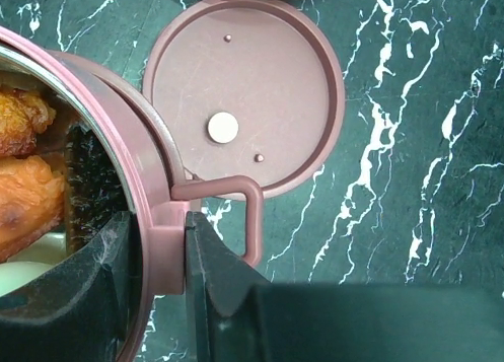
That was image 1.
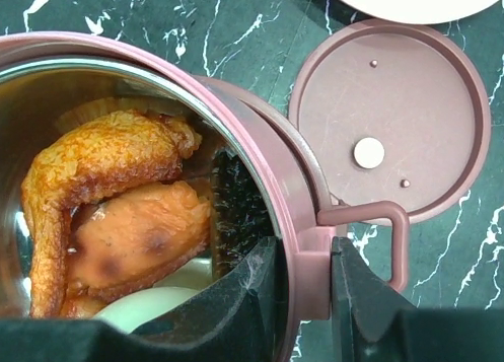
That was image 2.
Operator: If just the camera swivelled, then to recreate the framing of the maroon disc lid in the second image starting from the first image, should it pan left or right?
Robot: Left
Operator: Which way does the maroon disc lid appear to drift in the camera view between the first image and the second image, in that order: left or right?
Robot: Right
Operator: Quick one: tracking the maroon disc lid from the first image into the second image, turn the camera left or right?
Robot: Right
